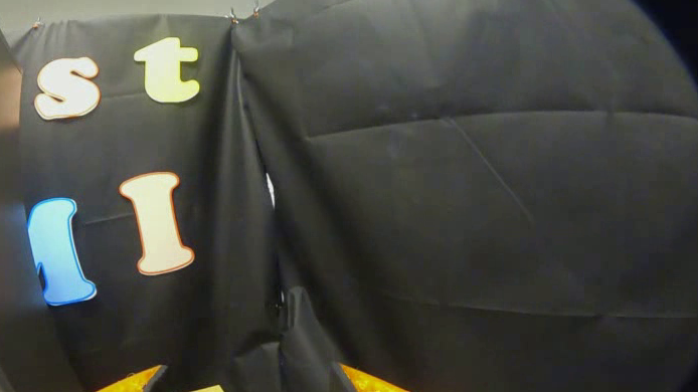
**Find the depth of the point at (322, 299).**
74 centimetres.

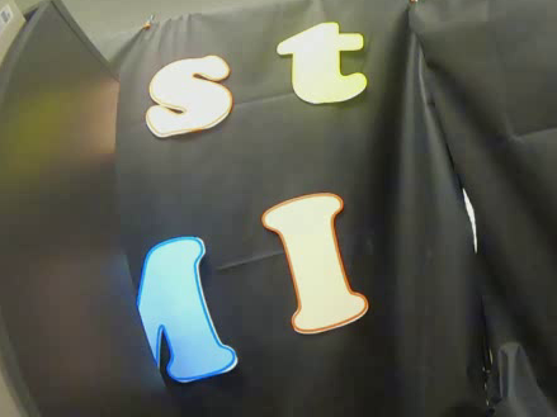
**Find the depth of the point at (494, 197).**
62 centimetres.

